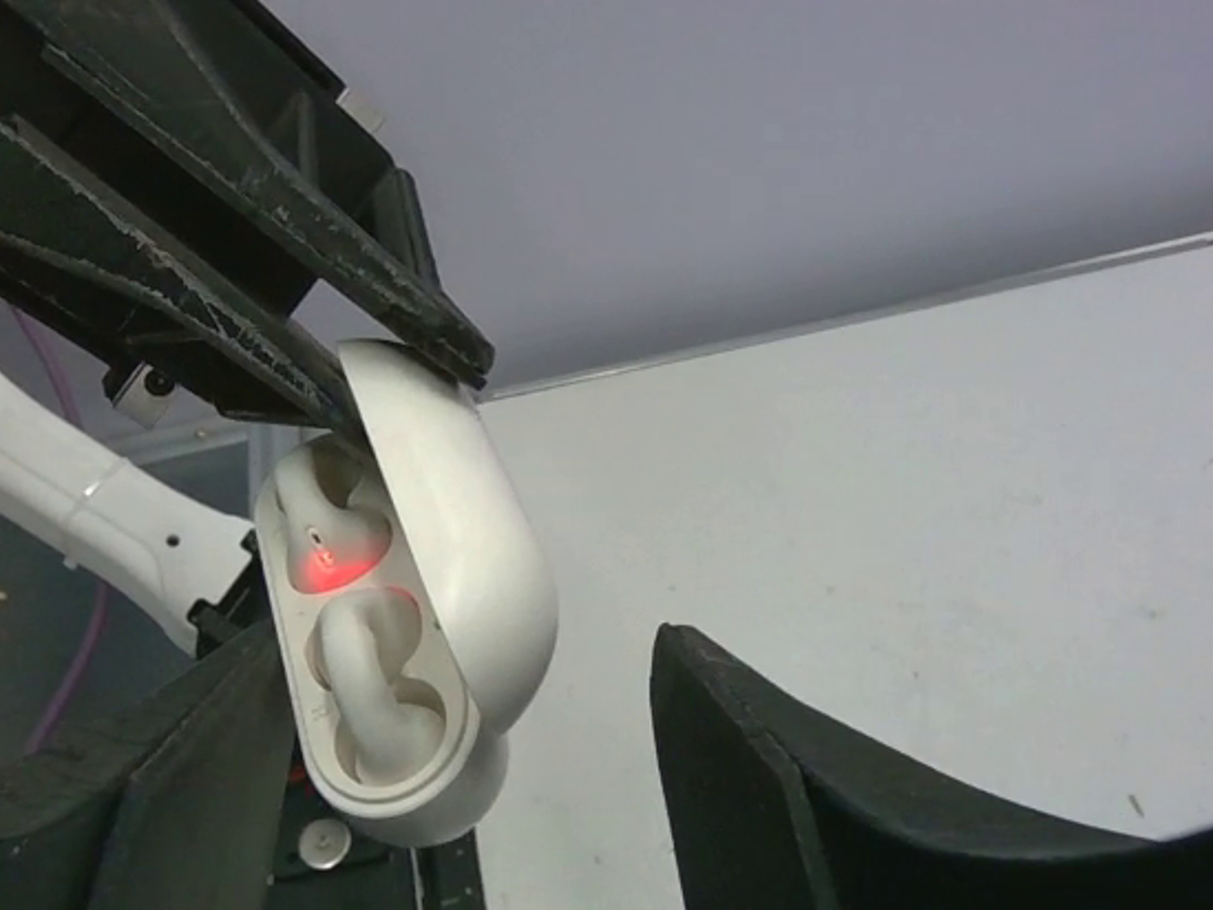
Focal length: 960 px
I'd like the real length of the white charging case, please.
6.5 centimeters
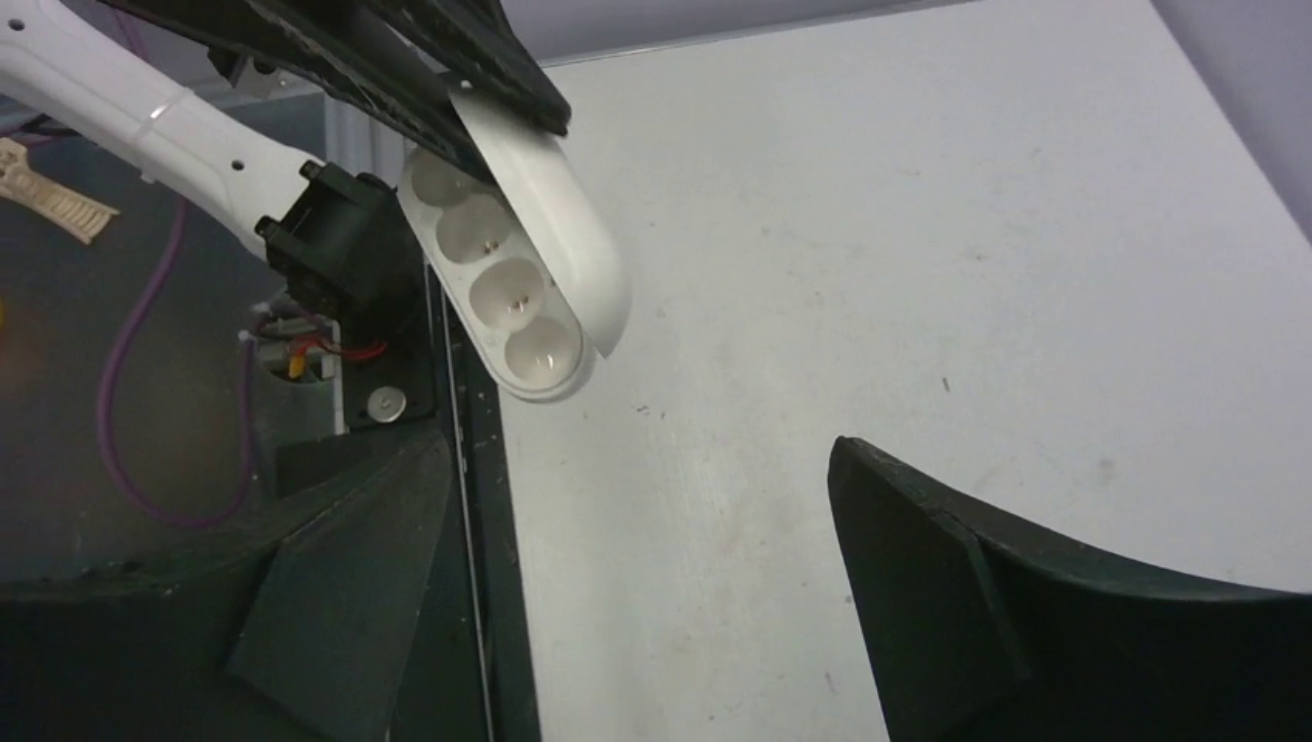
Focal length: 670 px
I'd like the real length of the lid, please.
5.2 centimeters
